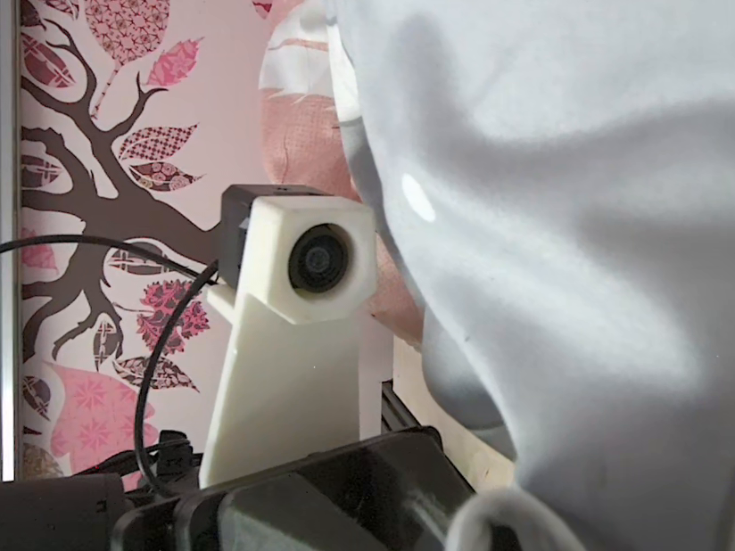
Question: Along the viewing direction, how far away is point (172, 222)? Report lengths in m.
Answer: Somewhere near 0.773 m.

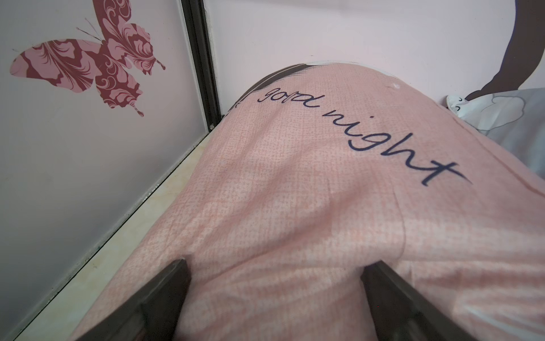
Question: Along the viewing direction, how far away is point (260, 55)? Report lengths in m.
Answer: Somewhere near 0.416 m.

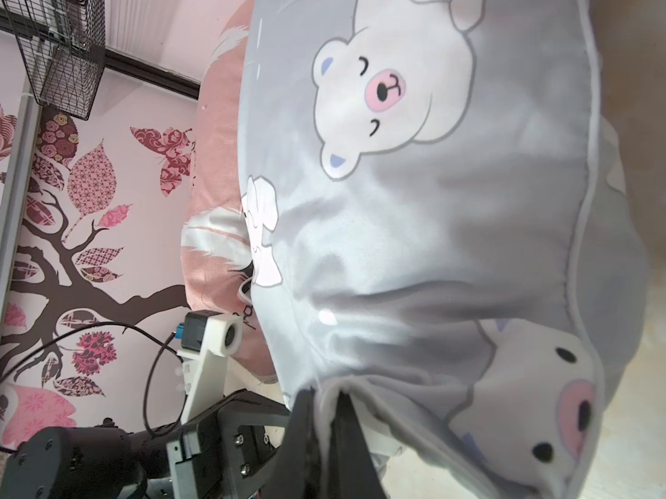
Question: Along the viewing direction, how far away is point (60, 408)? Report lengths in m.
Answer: Somewhere near 0.622 m.

